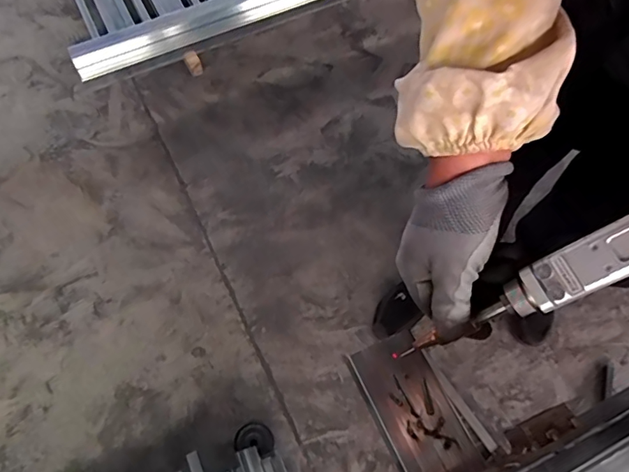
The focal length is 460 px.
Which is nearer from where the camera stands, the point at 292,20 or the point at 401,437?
the point at 401,437

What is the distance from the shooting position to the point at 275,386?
1.04 meters

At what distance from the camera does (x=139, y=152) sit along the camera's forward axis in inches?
52.05

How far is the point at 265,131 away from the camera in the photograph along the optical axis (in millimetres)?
1364

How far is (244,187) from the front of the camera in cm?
127.6

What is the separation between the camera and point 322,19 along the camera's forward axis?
59.07 inches

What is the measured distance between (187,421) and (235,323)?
247 millimetres

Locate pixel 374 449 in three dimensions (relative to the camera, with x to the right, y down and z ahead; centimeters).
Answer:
(13.0, 46.9, 99.9)

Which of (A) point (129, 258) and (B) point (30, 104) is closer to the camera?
(A) point (129, 258)

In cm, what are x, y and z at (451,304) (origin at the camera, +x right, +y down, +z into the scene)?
(9.9, 5.0, 33.6)

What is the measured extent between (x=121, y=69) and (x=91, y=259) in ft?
1.89

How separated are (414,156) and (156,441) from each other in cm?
97.9

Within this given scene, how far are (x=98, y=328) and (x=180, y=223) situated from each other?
1.101 ft

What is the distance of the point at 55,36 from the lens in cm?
151.2

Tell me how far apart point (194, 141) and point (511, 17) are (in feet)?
3.81

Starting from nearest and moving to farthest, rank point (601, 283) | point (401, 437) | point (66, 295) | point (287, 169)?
point (601, 283), point (401, 437), point (66, 295), point (287, 169)

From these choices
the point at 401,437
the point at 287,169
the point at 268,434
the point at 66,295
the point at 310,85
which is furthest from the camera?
the point at 310,85

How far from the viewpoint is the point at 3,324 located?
109.7cm

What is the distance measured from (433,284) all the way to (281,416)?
2.560 ft

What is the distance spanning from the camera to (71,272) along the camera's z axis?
1.16 meters

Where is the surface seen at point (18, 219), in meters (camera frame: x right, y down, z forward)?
(-0.808, -0.046, 1.229)

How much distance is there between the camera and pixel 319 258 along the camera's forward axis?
1.19 meters

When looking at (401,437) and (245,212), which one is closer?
(401,437)
